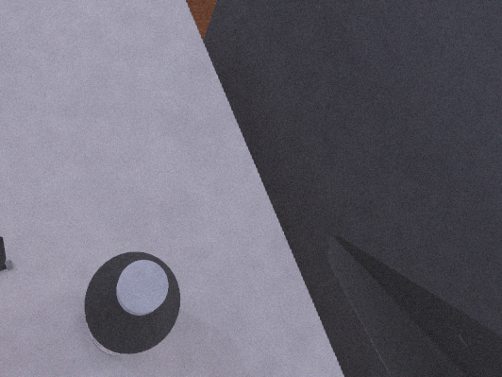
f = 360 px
How far off are the gripper fingertips from the bolt?
approximately 31.5 centimetres
What direction, left or right, puts the gripper in line with the bottle?
left
Up or down in my own frame, to aim at the bottle?
down
